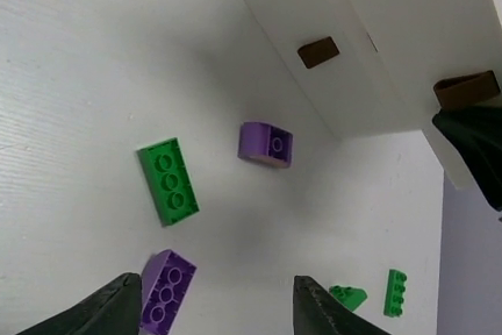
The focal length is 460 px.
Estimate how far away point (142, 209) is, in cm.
35.6
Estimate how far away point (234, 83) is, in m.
0.422
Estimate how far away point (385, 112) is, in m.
0.442
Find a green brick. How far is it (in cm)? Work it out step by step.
Location: (162, 159)
Edges: (157, 144), (182, 220)
Apparent span = sqrt((182 - 157)**2 + (220 - 144)**2) = 80 px
Real span ~ 6.3 cm
Depth = focal length * real span / apparent span = 460 * 6.3 / 80 = 36.2 cm
